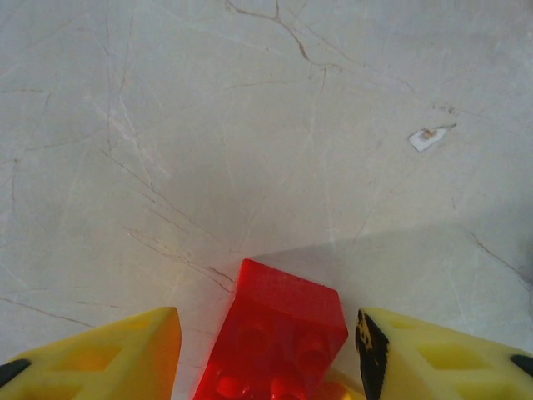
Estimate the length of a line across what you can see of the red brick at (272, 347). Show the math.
Real size ≈ 3.0 cm
Edge pixels: (220, 329), (328, 367)
Apparent size = √((328 − 220)² + (367 − 329)²) = 114 px
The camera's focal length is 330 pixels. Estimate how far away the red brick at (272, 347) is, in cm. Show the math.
Distance = focal length × real size / apparent size = 330 × 3.0 / 114 = 8.7 cm
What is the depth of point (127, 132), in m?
0.088
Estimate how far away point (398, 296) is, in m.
0.101
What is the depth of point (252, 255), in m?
0.099
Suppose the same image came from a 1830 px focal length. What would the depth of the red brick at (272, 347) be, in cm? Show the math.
Distance = focal length × real size / apparent size = 1830 × 3.0 / 114 = 48.2 cm
